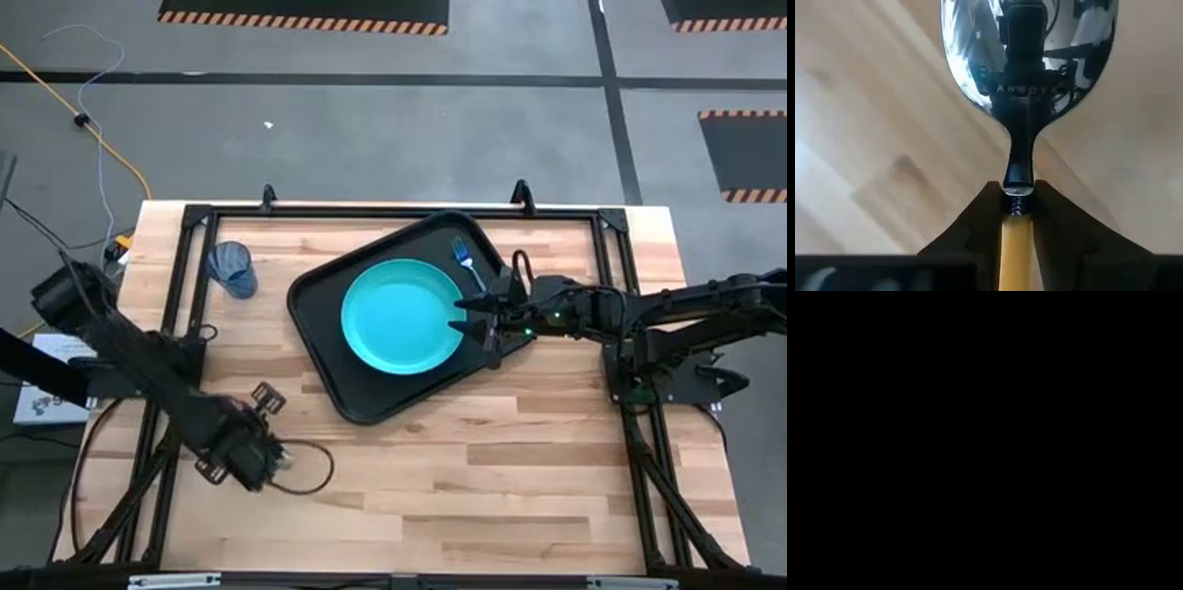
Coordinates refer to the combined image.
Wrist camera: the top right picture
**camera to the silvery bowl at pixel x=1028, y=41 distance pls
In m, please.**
0.081 meters

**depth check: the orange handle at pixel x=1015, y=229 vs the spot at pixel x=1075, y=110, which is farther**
the spot at pixel x=1075, y=110

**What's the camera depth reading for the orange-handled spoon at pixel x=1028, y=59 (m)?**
0.082 meters

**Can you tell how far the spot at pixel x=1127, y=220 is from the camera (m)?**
0.132 meters

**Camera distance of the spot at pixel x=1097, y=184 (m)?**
0.129 meters

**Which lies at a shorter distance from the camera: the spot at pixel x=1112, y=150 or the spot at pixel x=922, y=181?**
the spot at pixel x=1112, y=150

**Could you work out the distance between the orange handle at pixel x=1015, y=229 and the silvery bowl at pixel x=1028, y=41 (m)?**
0.056 meters

